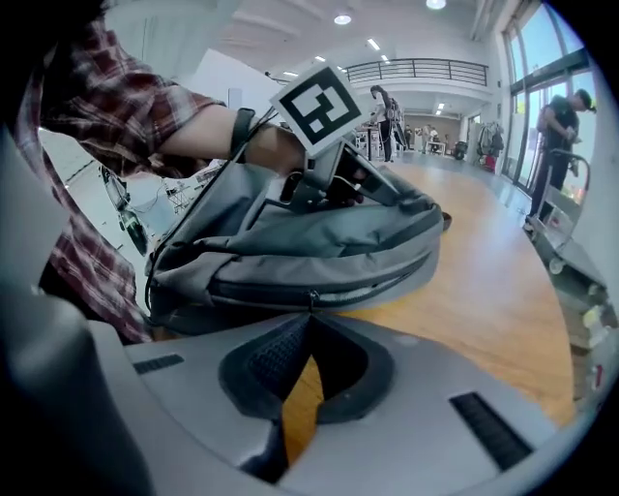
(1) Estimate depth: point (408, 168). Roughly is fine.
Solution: 0.62 m
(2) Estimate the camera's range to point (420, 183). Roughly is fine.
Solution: 0.44 m
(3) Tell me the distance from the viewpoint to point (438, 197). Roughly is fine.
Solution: 0.33 m
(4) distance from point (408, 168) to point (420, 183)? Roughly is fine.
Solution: 0.27 m
